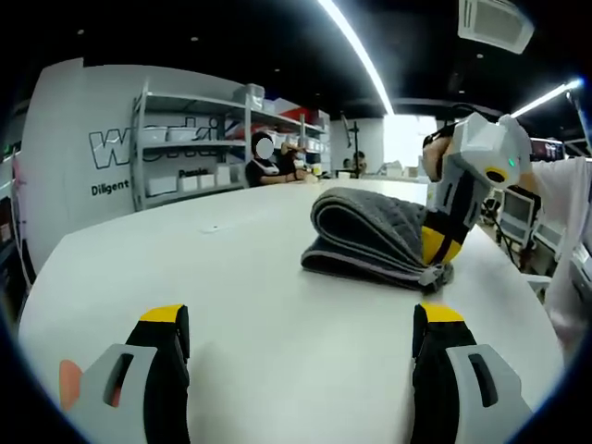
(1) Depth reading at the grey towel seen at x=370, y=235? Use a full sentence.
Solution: The grey towel seen at x=370, y=235 is at a depth of 21.4 cm.
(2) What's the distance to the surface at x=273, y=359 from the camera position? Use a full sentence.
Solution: The surface at x=273, y=359 lies at roughly 11.3 cm from the camera.
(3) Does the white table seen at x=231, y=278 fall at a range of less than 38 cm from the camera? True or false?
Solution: True.
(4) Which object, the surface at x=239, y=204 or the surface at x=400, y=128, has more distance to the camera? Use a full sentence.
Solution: When the surface at x=239, y=204 and the surface at x=400, y=128 are compared by camera distance, the farther is the surface at x=400, y=128.
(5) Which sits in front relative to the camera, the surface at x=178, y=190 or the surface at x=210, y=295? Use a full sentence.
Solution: In this photo, of the surface at x=178, y=190 and the surface at x=210, y=295, the one closer to the camera is the surface at x=210, y=295.
